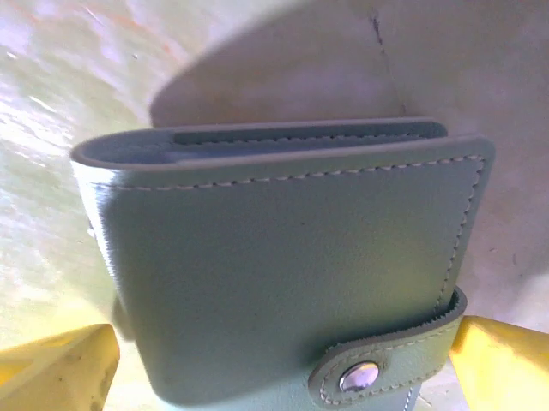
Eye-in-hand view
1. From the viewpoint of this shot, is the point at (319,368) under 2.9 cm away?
No.
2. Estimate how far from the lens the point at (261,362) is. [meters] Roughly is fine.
0.07 m.
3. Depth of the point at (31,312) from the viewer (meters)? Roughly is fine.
0.09 m.
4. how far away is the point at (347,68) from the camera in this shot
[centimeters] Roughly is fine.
7 cm.
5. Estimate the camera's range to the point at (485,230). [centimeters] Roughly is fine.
9 cm.
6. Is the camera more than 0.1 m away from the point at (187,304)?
No.
